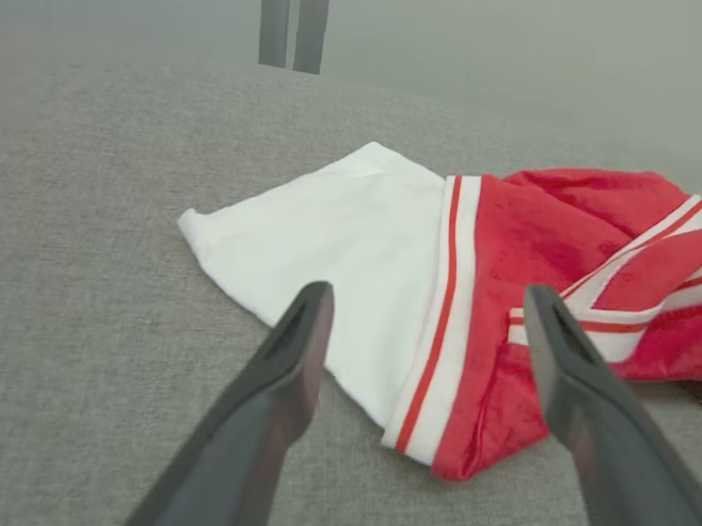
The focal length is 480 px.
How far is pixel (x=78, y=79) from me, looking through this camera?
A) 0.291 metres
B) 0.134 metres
A)
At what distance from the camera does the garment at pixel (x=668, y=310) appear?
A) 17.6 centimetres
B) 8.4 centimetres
A)
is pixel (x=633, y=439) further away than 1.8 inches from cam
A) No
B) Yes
B)
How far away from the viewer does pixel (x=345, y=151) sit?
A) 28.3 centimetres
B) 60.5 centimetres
A)
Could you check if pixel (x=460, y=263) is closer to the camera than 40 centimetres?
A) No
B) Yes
B)
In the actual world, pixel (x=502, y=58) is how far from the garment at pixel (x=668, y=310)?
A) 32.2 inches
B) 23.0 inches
B)
